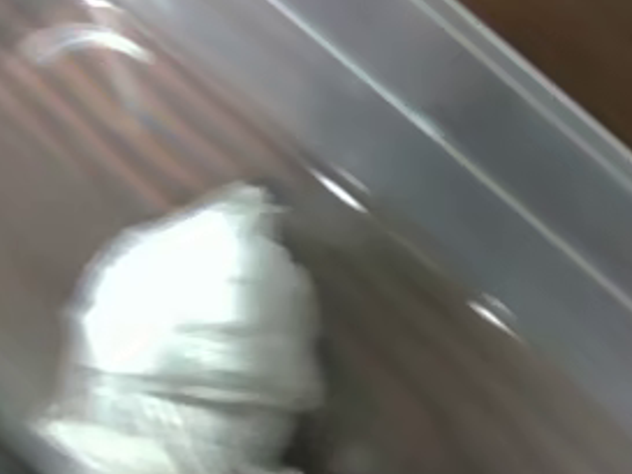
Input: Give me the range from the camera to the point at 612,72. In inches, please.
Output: About 9.4 in
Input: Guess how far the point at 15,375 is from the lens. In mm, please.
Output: About 202 mm
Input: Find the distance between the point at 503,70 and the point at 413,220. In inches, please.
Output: About 2.3 in
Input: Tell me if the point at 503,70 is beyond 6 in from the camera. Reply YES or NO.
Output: YES
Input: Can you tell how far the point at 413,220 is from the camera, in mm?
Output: About 220 mm
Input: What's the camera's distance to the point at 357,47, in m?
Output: About 0.230 m
